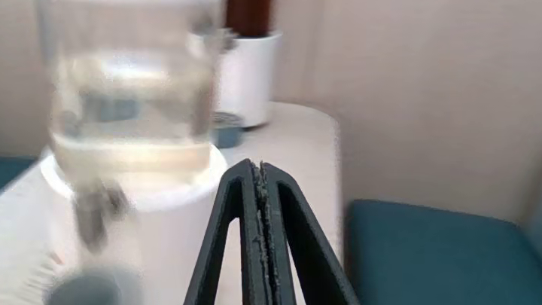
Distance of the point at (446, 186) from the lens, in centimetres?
158.8cm
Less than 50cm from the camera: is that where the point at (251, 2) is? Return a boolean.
false
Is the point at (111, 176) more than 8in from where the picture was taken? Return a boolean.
true
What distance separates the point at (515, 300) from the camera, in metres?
1.252m
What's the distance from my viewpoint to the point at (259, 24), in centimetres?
118.4cm
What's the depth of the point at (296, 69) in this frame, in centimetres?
145.5cm
